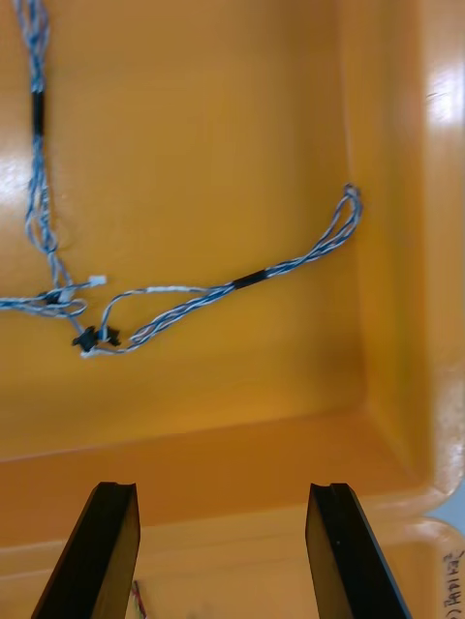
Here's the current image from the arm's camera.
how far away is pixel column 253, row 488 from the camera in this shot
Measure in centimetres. 18.8 cm.
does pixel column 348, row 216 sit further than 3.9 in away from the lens Yes.
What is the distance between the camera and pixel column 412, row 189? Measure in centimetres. 15.7 cm.
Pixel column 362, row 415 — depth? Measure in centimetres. 22.8 cm.
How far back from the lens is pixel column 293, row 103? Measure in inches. 7.4 in.
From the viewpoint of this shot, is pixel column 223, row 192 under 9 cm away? No.
